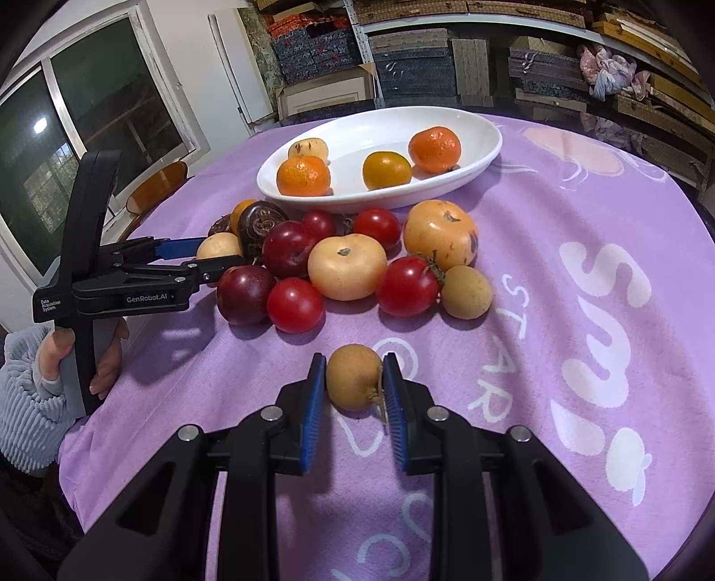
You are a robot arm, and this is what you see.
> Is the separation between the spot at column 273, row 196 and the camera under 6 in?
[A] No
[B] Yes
[A] No
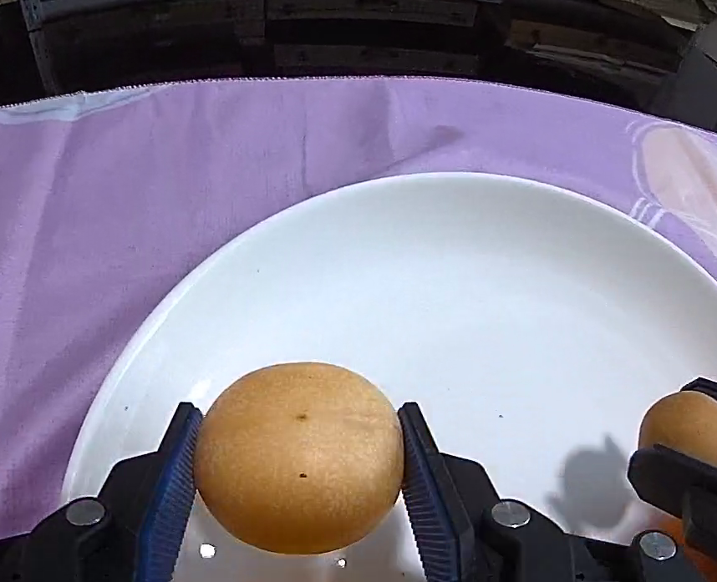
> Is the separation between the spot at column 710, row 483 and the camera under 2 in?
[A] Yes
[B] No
[B] No
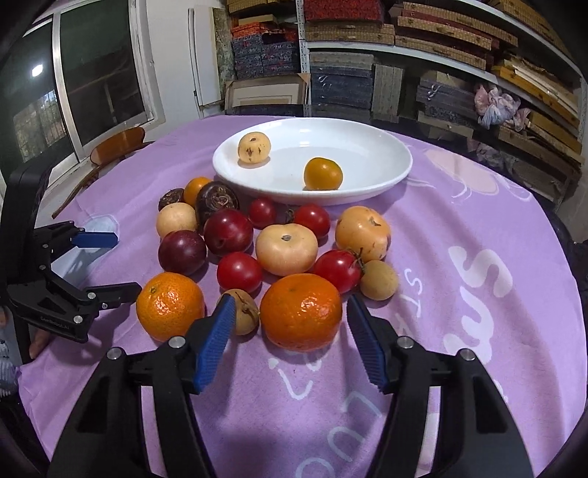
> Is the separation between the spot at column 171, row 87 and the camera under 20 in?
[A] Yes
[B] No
[B] No
